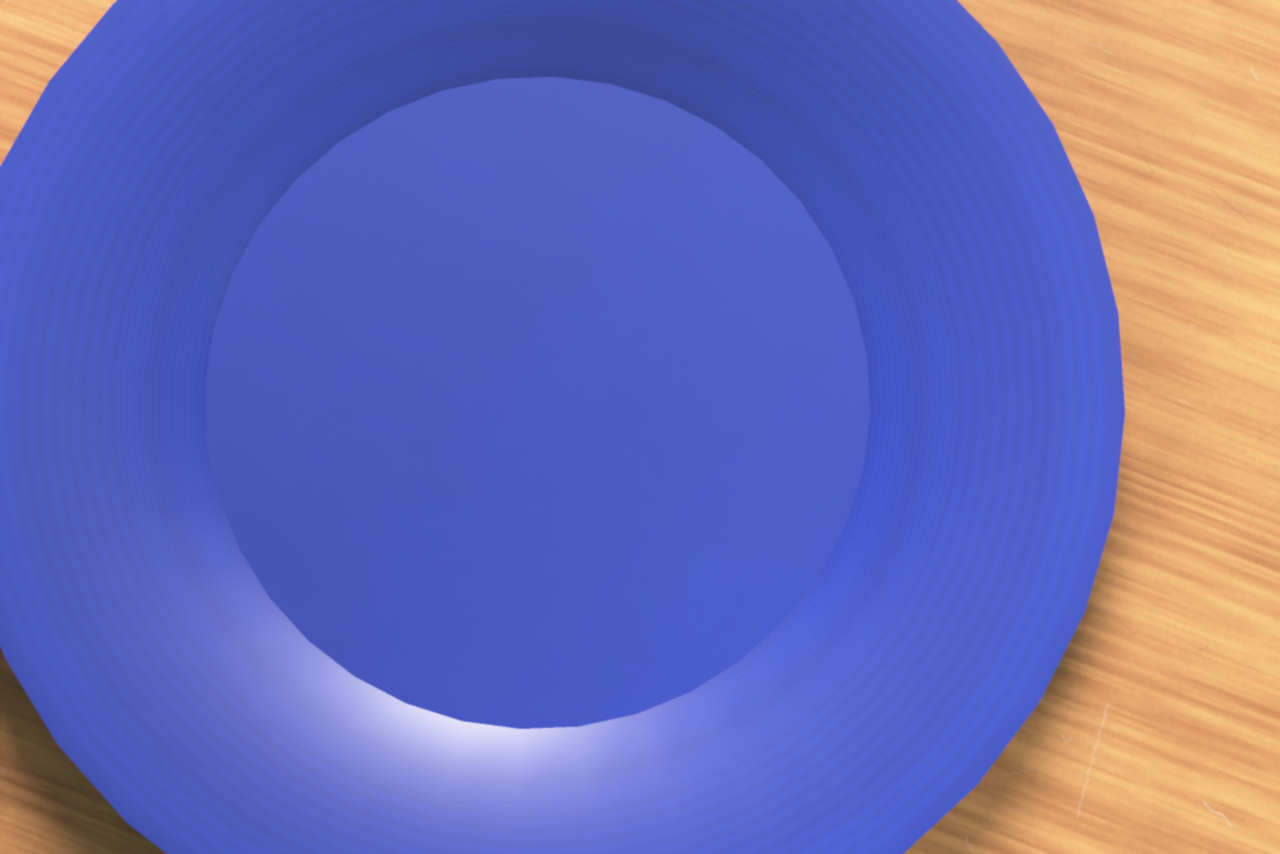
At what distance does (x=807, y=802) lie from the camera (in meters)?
0.680

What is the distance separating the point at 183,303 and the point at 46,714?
0.273 feet

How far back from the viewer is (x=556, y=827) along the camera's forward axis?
2.234ft

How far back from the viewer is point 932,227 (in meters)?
0.702

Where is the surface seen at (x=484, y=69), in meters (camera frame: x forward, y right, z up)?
(0.714, -0.030, 0.069)

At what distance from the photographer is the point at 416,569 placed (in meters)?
0.696

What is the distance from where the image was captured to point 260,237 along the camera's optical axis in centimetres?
70.8

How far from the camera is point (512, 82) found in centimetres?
71.4

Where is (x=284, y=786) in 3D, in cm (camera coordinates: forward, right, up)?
(68.2, -6.6, -6.7)

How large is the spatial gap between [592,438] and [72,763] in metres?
0.116

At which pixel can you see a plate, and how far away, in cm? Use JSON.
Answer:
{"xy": [546, 421], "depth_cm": 70.2}

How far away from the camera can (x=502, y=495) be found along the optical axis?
69.9 centimetres

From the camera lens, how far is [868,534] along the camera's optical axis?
2.282 feet

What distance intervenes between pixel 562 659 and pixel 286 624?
52mm

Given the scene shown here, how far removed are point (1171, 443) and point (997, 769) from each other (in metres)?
0.071
